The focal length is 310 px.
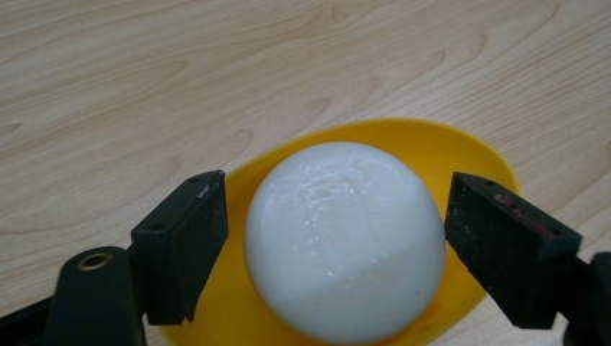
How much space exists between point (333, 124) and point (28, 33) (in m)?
0.20

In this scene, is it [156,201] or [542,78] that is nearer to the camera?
[156,201]

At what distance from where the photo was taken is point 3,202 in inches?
6.26

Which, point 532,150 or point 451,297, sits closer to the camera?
point 451,297

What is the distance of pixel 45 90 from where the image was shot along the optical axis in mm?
183

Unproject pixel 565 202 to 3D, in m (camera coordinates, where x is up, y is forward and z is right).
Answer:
(-0.016, 0.166, 0.139)

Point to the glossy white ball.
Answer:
[345, 241]

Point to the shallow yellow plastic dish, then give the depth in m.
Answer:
(424,144), 0.120 m

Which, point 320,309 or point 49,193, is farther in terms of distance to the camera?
point 49,193

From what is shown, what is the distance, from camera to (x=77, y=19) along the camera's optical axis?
203 mm

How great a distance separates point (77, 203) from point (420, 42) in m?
0.22

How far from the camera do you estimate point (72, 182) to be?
0.537ft

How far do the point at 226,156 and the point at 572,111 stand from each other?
0.21m

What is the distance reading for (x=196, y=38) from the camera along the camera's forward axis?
0.655ft

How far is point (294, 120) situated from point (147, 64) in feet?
0.33

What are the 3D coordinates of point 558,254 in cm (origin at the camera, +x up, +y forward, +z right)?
(-1.6, 6.2, 5.0)

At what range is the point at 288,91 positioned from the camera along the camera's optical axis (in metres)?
0.19

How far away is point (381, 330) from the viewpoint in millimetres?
73

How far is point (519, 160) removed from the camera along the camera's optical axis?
0.17m
